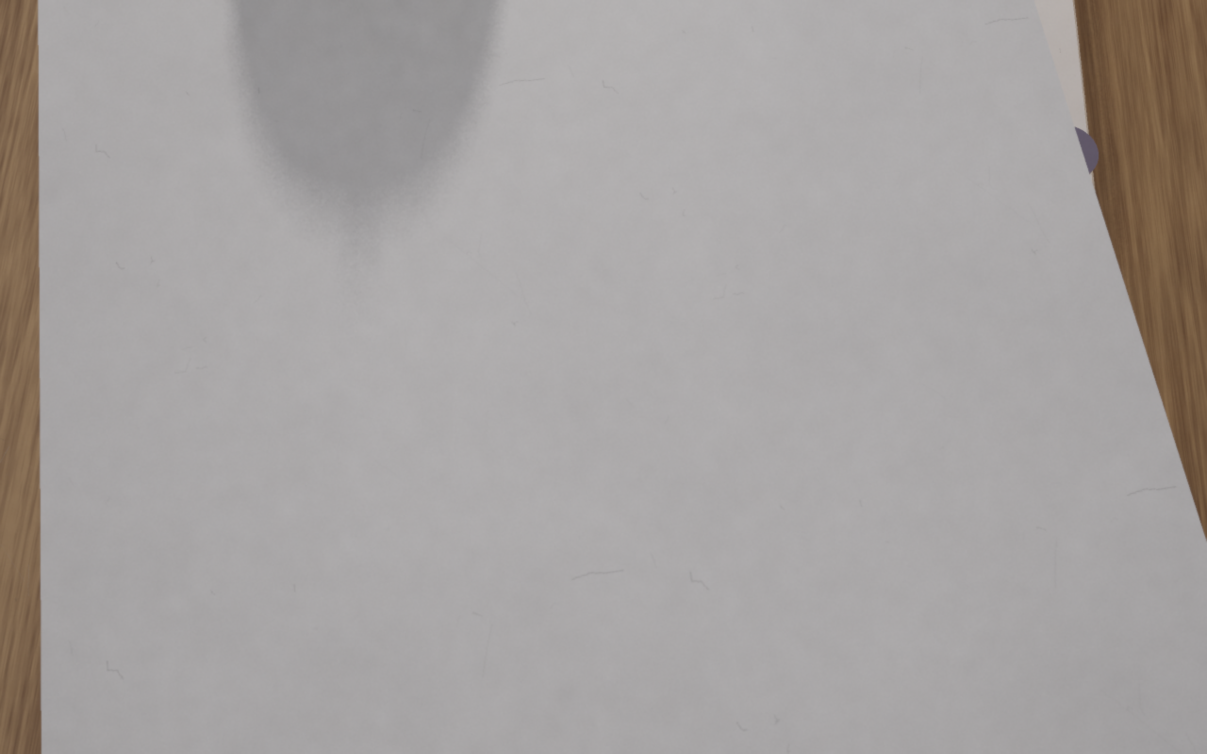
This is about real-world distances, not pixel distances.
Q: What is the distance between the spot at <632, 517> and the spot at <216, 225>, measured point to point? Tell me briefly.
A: Around 5.0 inches.
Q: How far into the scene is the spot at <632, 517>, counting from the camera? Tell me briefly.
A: Close to 11.3 inches.
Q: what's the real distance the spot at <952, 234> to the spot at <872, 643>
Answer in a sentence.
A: They're about 4.1 inches apart.
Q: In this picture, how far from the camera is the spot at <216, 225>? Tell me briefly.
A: 12.2 inches or so.
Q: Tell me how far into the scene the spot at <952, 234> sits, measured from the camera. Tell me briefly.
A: Estimated at 12.3 inches.
